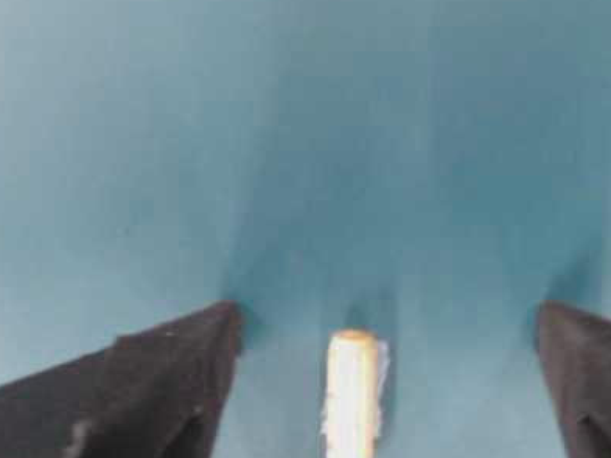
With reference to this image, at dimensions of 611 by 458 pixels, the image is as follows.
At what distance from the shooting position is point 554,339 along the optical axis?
138 mm

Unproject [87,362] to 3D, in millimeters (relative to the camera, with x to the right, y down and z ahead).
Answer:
(-26, 16, 121)

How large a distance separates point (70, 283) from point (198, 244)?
22 mm

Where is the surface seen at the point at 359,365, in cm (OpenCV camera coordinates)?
(0.9, 2.2, 15.8)

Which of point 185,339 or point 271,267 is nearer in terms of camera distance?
point 185,339

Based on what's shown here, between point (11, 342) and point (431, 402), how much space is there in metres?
0.070

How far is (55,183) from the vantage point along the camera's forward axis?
0.533 ft

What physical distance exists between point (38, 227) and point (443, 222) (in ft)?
0.211

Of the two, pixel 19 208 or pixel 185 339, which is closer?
pixel 185 339

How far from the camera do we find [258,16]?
0.509ft

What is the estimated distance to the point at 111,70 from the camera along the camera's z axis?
158 millimetres

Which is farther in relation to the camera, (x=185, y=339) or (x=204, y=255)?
(x=204, y=255)

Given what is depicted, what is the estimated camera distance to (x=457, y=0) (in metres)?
0.152

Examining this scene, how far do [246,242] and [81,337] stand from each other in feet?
0.105

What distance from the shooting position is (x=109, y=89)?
159 mm

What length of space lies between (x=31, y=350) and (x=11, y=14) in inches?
2.10

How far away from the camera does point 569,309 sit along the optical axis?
0.455ft

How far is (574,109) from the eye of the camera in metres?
0.154

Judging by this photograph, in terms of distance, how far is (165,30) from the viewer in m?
0.156

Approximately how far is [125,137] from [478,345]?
6.5 cm

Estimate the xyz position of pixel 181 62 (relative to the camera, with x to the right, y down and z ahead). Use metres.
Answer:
(-0.019, -0.025, 0.157)
